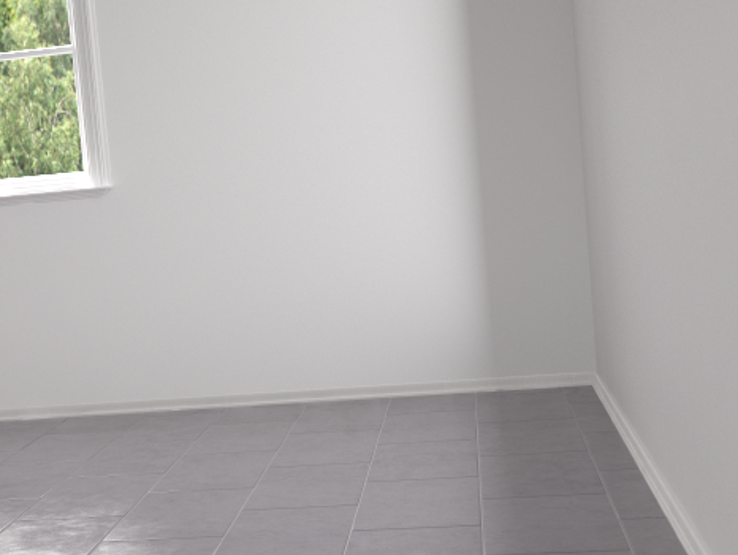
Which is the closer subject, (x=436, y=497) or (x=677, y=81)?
(x=677, y=81)

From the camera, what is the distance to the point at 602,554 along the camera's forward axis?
2995 millimetres

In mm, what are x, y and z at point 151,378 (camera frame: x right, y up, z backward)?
(-817, -378, -5220)

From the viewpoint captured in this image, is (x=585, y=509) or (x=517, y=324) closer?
(x=585, y=509)

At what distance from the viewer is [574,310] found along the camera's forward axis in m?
5.10

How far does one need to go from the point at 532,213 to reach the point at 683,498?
2092 millimetres

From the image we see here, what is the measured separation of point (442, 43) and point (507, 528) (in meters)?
2.28

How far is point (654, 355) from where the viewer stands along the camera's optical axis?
3.42 meters

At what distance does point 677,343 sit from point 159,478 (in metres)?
1.66

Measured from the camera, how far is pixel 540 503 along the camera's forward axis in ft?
11.3

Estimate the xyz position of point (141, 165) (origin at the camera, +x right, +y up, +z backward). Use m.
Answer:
(-0.84, 0.41, -5.15)

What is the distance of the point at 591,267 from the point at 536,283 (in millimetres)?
210

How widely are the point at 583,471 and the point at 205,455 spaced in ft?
3.94

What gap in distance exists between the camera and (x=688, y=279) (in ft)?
9.22

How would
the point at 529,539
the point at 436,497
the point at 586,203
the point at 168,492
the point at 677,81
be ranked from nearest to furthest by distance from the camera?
the point at 677,81, the point at 529,539, the point at 436,497, the point at 168,492, the point at 586,203

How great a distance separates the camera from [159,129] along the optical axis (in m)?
5.14

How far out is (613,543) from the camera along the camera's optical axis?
3074mm

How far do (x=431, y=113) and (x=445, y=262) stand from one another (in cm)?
53

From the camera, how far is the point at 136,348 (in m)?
5.21

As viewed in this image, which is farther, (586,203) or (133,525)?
(586,203)

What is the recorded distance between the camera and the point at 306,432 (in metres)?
4.60

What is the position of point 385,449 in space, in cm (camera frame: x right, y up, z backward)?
(5, -51, -423)

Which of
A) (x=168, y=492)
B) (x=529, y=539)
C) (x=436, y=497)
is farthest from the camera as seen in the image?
(x=168, y=492)
